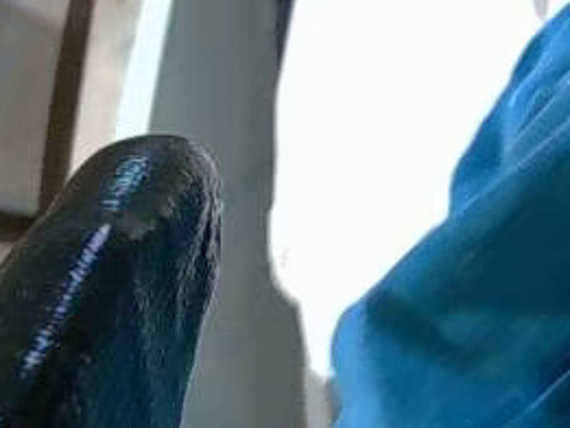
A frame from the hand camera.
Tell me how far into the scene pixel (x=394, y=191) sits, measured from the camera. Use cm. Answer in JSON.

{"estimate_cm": 25.8}

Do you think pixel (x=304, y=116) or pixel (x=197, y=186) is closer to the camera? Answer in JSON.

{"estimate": "pixel (x=197, y=186)"}

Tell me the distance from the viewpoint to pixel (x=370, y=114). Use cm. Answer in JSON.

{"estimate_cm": 27.9}

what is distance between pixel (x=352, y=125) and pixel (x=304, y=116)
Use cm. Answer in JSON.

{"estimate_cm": 2.7}

